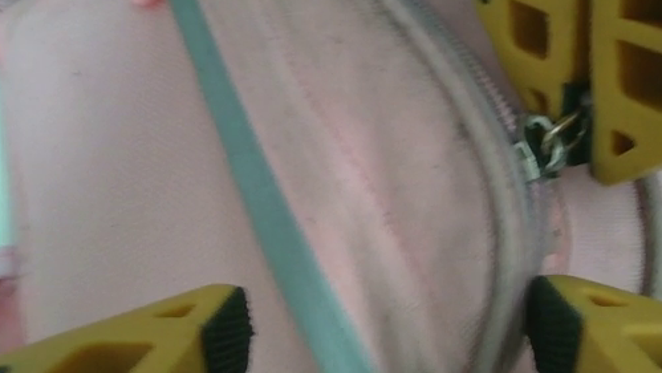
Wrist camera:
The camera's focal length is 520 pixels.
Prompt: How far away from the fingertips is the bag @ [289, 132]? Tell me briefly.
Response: approx 4.7 cm

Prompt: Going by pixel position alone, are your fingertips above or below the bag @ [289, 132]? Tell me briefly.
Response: The fingertips appear below the bag @ [289, 132] in the frame.

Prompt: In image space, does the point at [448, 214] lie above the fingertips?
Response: yes

